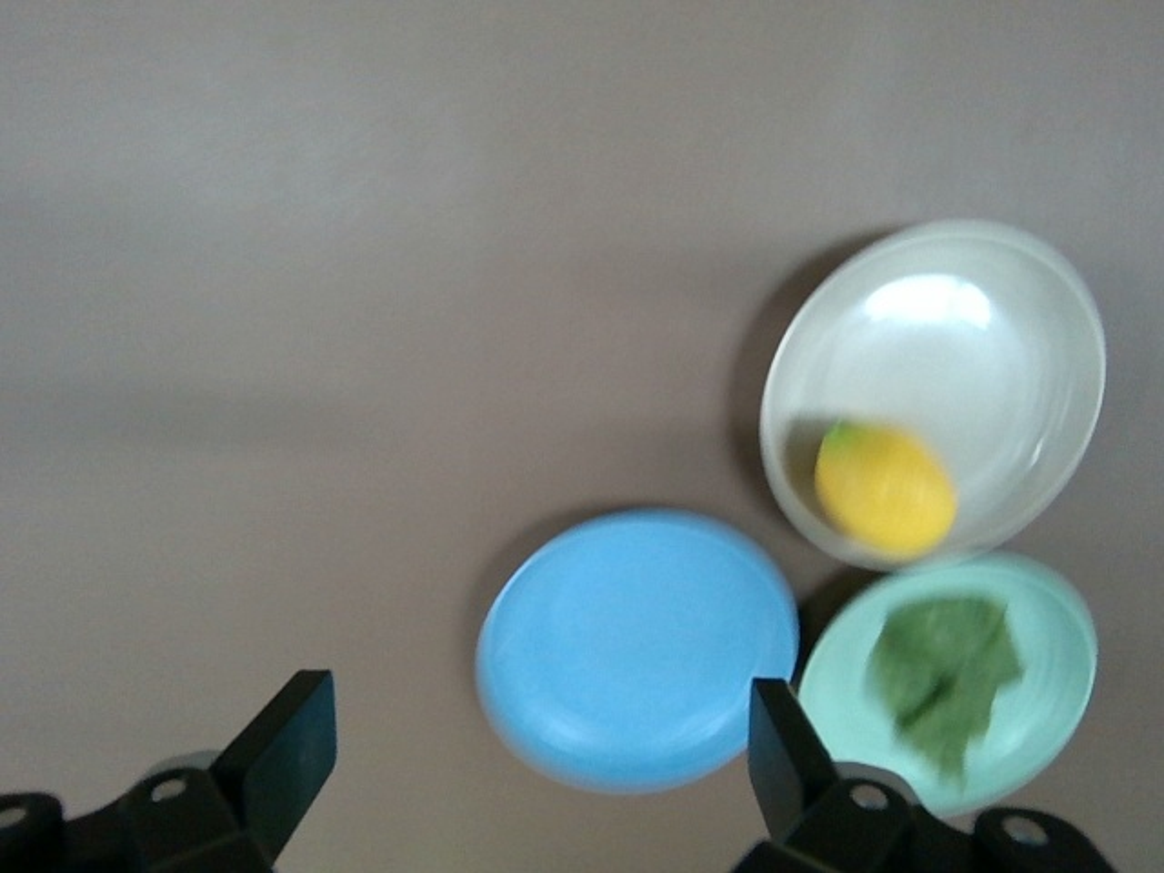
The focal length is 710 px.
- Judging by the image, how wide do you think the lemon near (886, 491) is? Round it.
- 8 centimeters
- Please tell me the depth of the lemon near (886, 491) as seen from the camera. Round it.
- 37 centimeters
